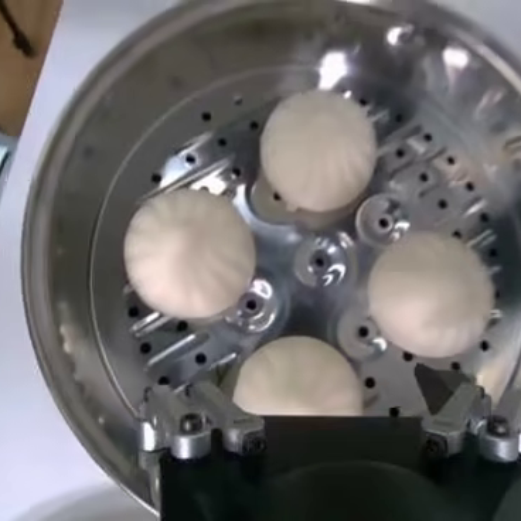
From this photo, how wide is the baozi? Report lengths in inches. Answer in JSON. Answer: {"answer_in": 2.9}
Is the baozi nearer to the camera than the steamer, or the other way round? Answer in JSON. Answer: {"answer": "steamer"}
